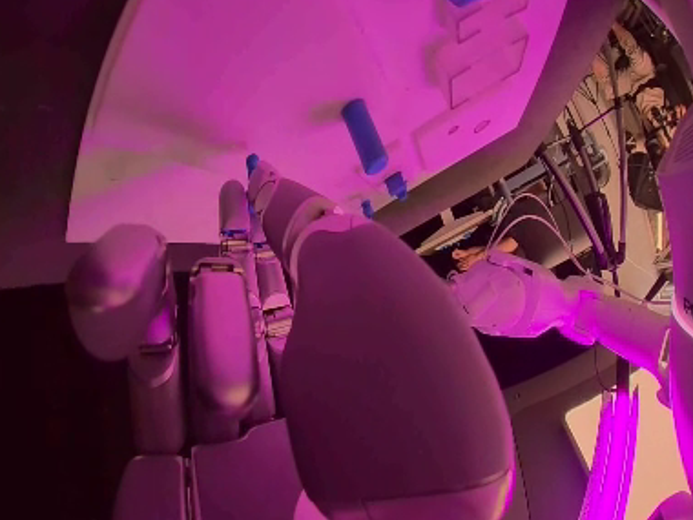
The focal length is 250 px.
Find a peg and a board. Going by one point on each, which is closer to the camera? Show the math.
Peg: at (367, 134), depth: about 13.7 cm
Board: at (252, 73), depth: about 11.0 cm
Comparison: 11.0 < 13.7
Closer: board
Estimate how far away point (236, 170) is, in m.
0.18
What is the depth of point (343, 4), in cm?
9.1
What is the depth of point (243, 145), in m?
0.16
